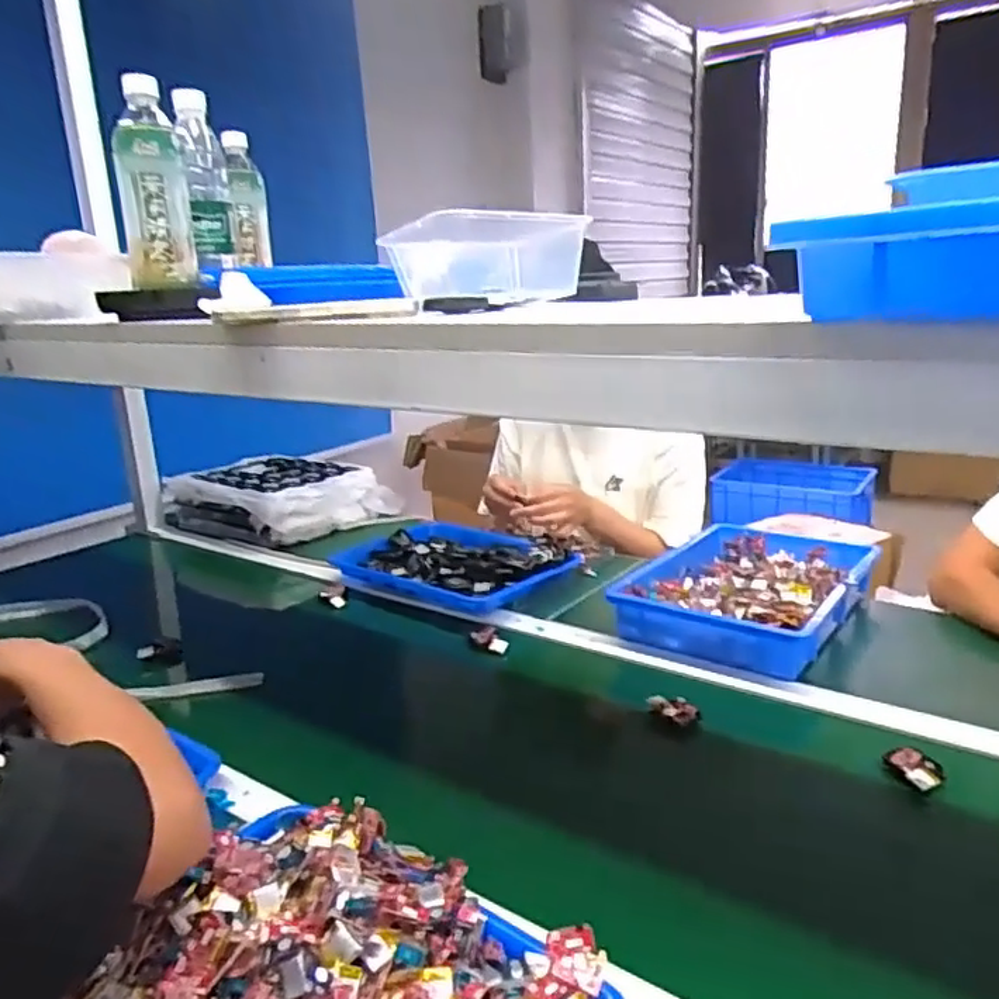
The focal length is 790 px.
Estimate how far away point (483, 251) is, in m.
0.64
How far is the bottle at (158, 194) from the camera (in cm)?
77.1
